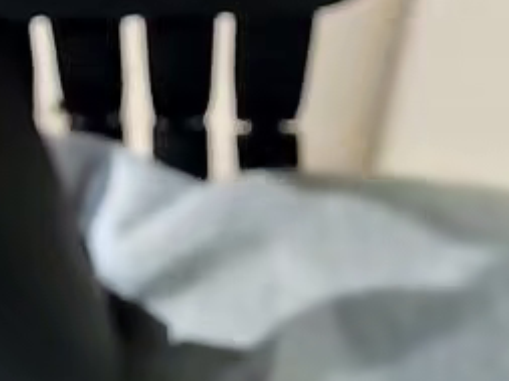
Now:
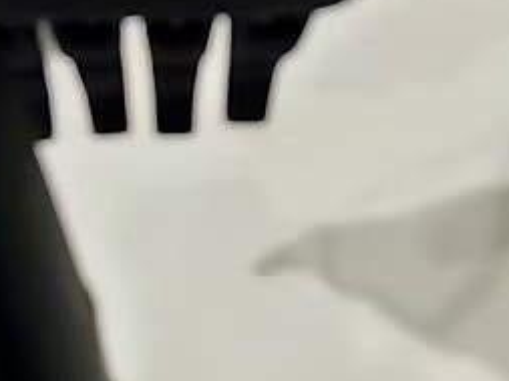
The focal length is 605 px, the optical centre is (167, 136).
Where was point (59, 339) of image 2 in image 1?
on the gripper
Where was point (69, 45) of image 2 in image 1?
on the gripper
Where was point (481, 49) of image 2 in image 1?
out of view
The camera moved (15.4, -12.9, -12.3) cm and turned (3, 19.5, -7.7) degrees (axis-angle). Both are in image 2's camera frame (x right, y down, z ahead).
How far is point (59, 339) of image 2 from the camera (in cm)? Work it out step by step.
Match in image 1: it moves with the camera, so can't triangulate
Estimated depth ≈ 6.8 cm
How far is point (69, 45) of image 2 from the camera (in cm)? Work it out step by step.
Match in image 1: it moves with the camera, so can't triangulate
Estimated depth ≈ 11.6 cm
